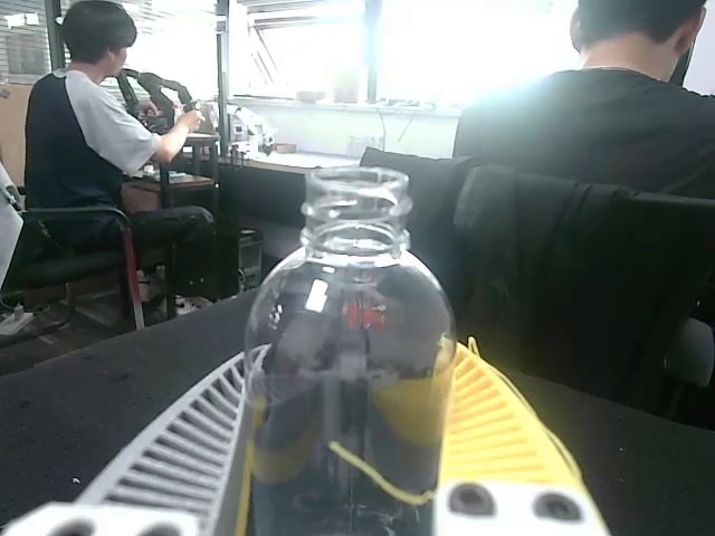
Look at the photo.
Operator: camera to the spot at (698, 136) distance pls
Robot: 22.7 inches.
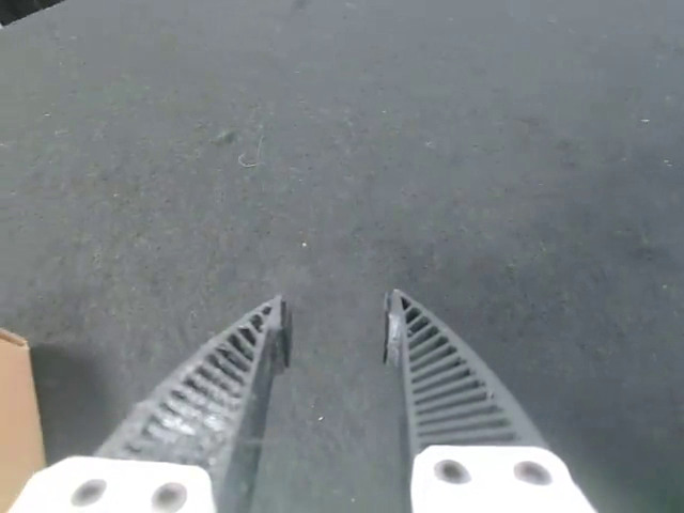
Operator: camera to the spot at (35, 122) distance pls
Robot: 11.8 inches.
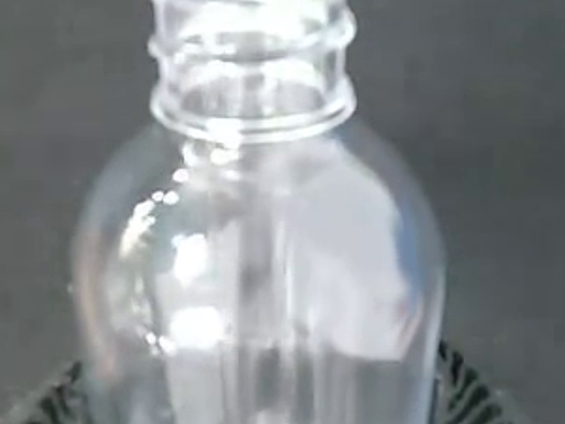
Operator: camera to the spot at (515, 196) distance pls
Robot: 8.0 inches.
